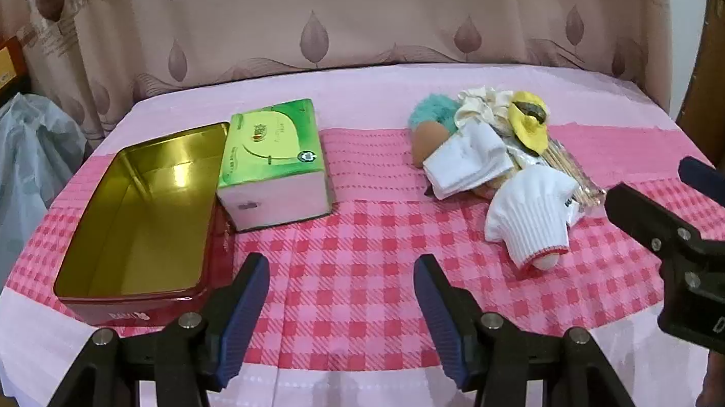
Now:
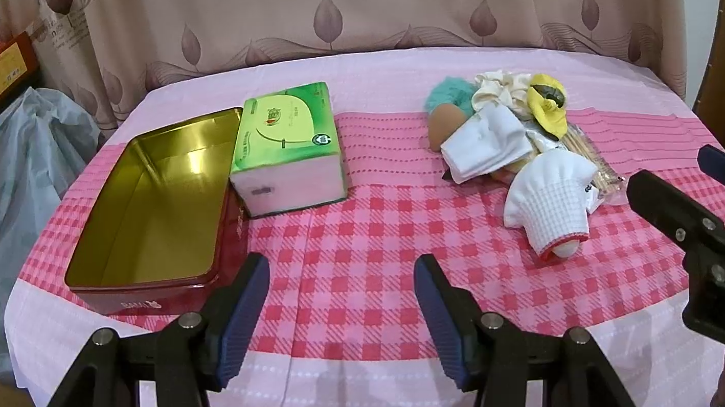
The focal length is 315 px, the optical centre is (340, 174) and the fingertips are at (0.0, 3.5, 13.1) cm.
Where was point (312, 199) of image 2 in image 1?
[297, 214]
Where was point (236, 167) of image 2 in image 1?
[223, 182]
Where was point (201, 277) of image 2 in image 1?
[189, 290]
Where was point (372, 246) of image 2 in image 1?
[356, 261]
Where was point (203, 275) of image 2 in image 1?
[191, 288]
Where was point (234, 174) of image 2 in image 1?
[221, 189]
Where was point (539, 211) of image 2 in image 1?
[520, 225]
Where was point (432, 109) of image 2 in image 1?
[416, 125]
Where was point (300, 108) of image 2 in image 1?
[286, 124]
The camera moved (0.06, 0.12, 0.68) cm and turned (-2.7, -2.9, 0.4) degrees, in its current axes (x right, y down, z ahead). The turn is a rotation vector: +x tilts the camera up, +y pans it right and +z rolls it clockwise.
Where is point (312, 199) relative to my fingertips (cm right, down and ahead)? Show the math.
In image 1: (297, 214)
Lens distortion: small
Without the rotation = (297, 214) rotated by (2.7, 2.9, -0.4) degrees = (314, 199)
Shift in x = 314 - 312 = 2 px, too small to triangulate
Estimated depth ~ 27.9 cm
Right of the camera = (x - centre x) * depth / focal length = (312 - 340) * 27.9 / 315 = -2.5 cm
Down from the camera = (y - centre y) * depth / focal length = (199 - 174) * 27.9 / 315 = 2.2 cm
From the fingertips = (right, down, depth) - fingertips = (-2.5, 2.2, 27.9) - (0.0, 3.5, 13.1) = (-2.5, -1.3, 14.8) cm
Between the fingers? no
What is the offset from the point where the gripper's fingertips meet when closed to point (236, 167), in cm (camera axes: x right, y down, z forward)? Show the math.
In image 1: (223, 182)
Lens distortion: small
Without the rotation = (223, 182) rotated by (2.7, 2.9, -0.4) degrees = (241, 168)
Shift in x = 241 - 236 = 5 px, too small to triangulate
Estimated depth ~ 25.0 cm
Right of the camera ~ -8.6 cm
Down from the camera ~ -0.6 cm
From the fingertips = (right, down, depth) - fingertips = (-8.6, -0.6, 25.0) - (0.0, 3.5, 13.1) = (-8.6, -4.1, 11.9) cm
Between the fingers? no
